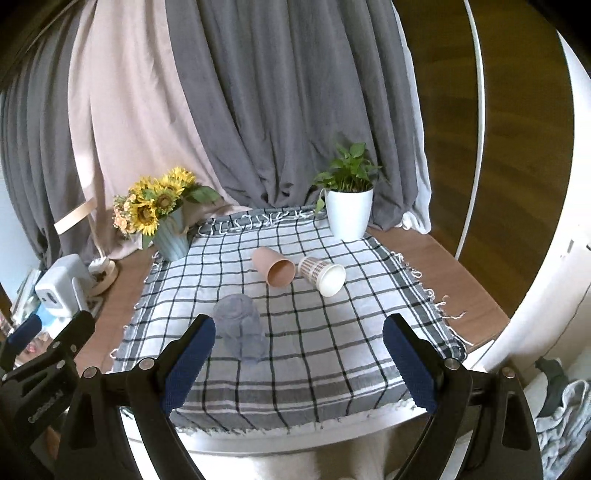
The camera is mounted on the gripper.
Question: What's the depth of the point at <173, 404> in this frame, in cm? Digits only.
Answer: 6.1

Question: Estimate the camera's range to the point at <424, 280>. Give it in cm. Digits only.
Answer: 50.3

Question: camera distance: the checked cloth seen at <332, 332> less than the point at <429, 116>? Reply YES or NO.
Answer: YES

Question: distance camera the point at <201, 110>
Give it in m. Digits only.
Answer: 0.555

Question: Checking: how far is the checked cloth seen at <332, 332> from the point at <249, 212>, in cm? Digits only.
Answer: 53.3

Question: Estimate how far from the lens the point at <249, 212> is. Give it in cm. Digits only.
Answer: 78.5

